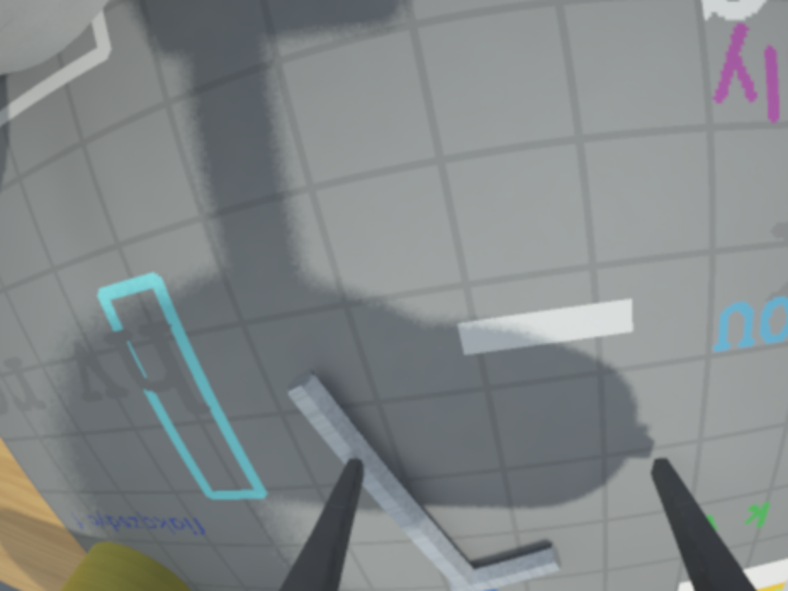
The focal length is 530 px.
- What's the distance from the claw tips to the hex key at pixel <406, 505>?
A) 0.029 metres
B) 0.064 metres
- A
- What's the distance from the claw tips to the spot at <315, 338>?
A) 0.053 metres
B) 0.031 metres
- A
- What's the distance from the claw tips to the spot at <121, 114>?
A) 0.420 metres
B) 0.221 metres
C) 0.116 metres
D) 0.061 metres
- C
